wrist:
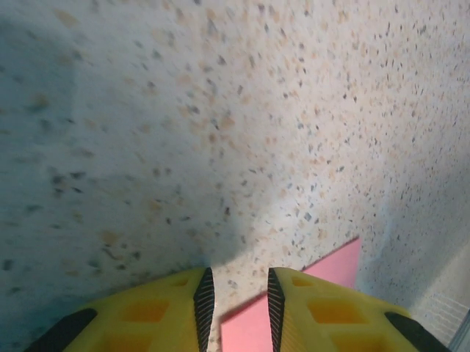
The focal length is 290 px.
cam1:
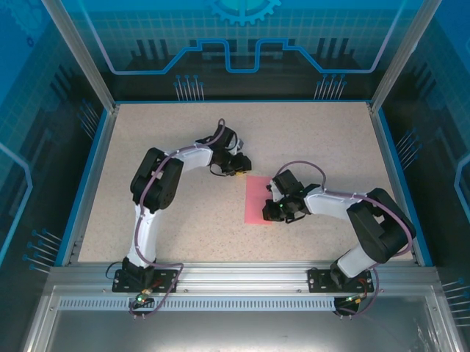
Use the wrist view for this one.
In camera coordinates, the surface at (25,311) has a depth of 63mm.
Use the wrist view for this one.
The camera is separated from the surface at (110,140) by 66mm.
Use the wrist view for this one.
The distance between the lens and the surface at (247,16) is 81mm.
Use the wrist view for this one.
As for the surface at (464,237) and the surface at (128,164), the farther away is the surface at (464,237).
